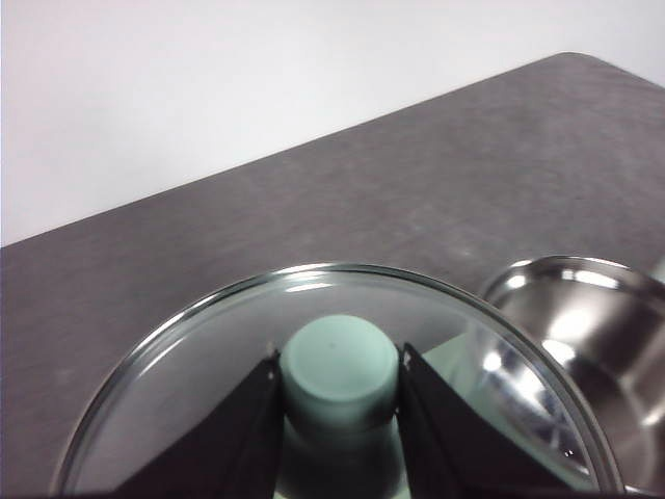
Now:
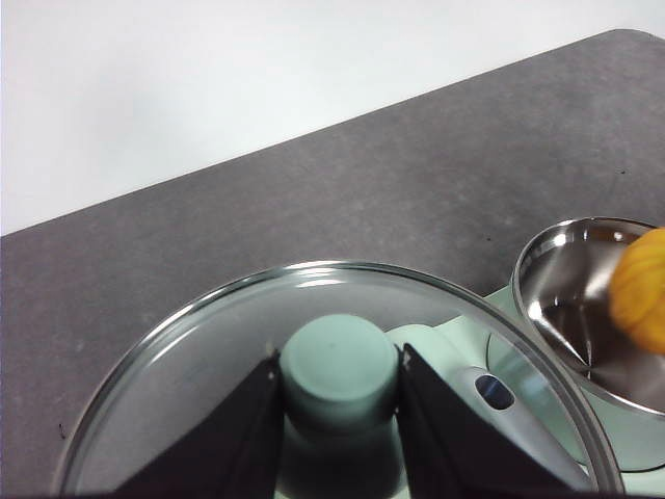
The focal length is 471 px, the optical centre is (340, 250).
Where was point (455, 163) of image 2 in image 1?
[409, 191]
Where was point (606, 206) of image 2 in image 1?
[563, 233]
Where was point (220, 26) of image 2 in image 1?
[147, 48]
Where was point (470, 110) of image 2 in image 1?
[422, 135]
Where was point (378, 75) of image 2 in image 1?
[326, 99]
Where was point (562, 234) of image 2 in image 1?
[522, 274]
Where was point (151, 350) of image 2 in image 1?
moved
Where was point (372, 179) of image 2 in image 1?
[322, 209]
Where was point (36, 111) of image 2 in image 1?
out of view
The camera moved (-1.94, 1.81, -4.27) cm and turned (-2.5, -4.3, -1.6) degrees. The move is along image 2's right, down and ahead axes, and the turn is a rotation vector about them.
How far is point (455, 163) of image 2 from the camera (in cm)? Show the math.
Match in image 1: (409, 191)
Lens distortion: small
Corrected for the turn = (409, 191) rotated by (2.5, 4.3, 1.6) degrees = (448, 171)
Disparity in y = 171 - 163 = 8 px, too small to triangulate
Estimated depth ~ 62.3 cm
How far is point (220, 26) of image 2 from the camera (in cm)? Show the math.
Match in image 1: (147, 48)
Lens distortion: small
Corrected for the turn = (147, 48) rotated by (2.5, 4.3, 1.6) degrees = (190, 24)
Disparity in x = 190 - 220 = -30 px
Pixels from centre = 190 - 340 = -150 px
Depth = (focal length * move right - pixels from centre * move ahead) / disparity = (471 * (-1.94) - (-150) * (-4.27)) / (-30) = (-913.74 - 640.5) / (-30) = -1554.24 / (-30) = 51.8 cm
